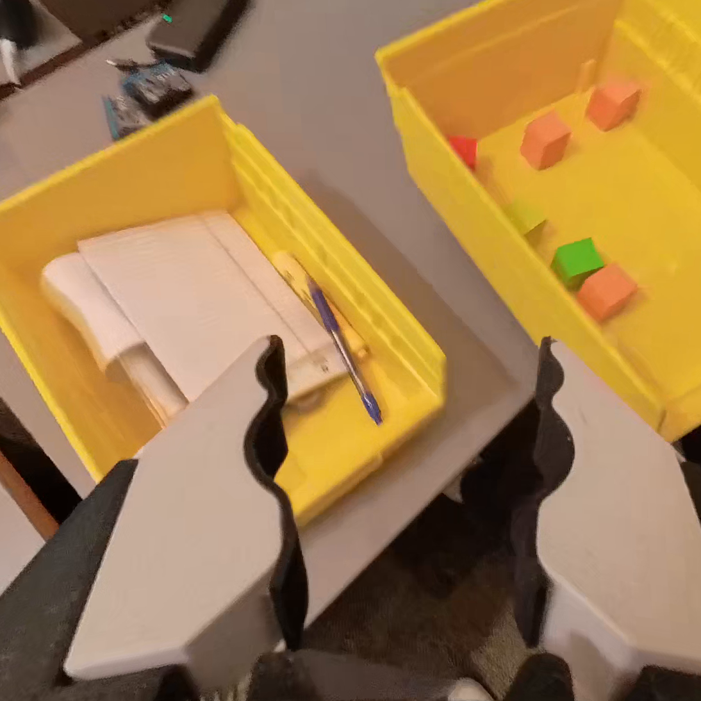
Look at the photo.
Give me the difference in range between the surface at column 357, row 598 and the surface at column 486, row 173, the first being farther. 0.604 m.
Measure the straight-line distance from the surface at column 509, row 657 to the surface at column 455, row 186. 0.973 m.
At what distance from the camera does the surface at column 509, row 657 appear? 0.941 m.
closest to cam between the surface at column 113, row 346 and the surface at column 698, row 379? The surface at column 698, row 379.
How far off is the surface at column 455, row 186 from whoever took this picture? 0.327 m.
